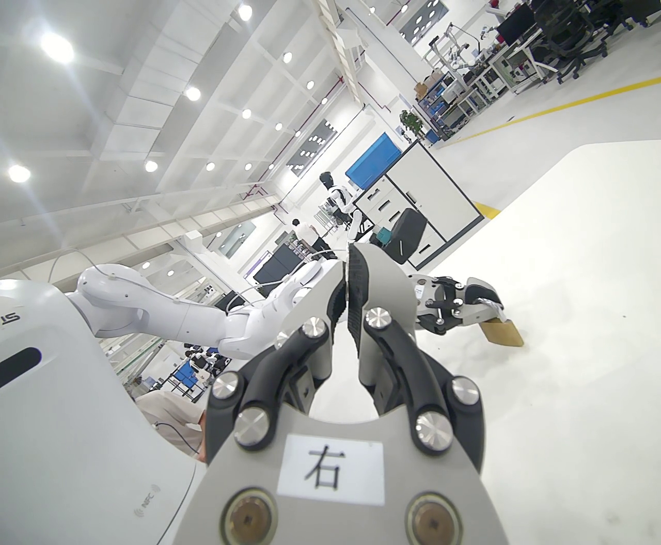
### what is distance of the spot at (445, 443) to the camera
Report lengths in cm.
6.3

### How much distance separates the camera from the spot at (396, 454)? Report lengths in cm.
6.2

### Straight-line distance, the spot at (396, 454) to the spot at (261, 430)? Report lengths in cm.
3.7

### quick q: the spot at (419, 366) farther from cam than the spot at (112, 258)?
No.

